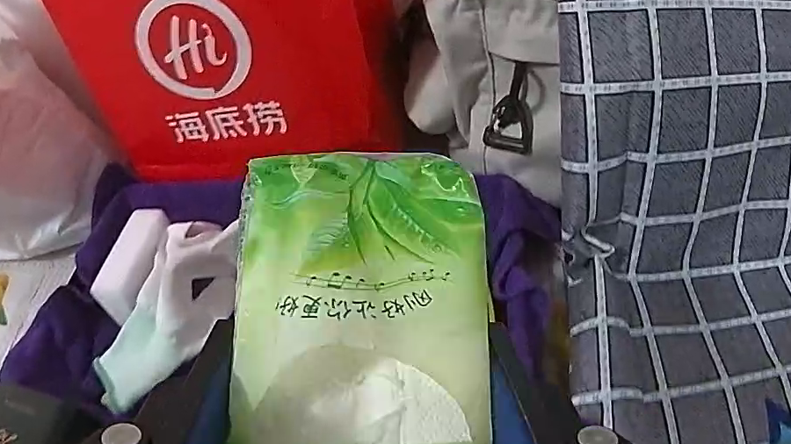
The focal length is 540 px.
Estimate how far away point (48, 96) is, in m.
0.41
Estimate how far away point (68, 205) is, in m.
0.43
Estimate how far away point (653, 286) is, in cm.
30.0
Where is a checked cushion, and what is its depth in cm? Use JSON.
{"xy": [736, 171], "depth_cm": 27.0}
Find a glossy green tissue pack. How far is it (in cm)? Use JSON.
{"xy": [363, 329], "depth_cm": 10.3}
